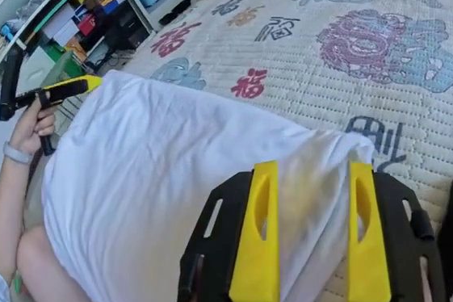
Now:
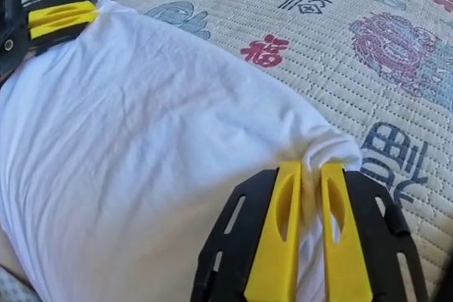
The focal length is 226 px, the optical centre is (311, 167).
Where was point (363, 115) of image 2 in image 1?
[339, 114]
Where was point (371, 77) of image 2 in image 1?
[342, 79]
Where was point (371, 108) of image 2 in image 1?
[346, 107]
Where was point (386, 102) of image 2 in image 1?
[358, 98]
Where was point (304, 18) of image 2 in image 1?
[277, 43]
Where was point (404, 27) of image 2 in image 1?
[371, 19]
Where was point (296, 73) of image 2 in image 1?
[277, 95]
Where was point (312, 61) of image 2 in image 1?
[289, 81]
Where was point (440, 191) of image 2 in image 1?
[421, 165]
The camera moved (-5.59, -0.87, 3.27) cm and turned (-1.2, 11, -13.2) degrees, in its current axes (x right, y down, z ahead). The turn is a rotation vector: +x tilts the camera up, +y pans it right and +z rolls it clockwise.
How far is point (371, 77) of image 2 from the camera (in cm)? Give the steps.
In image 1: (342, 79)
Lens distortion: too large to triangulate
Depth: about 23.6 cm
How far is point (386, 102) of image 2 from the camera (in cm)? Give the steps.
In image 1: (358, 98)
Lens distortion: small
Corrected for the turn = (358, 98) rotated by (1.2, -11, 13.2) degrees = (329, 102)
Shift in x = 329 - 386 = -57 px
Pixels from centre = 329 - 311 = 18 px
Depth = (focal length * move right - pixels from centre * move ahead) / shift = (226 * (-5.59) - 18 * 3.27) / (-57) = (-1263.34 - 58.86) / (-57) = -1322.2 / (-57) = 23.2 cm
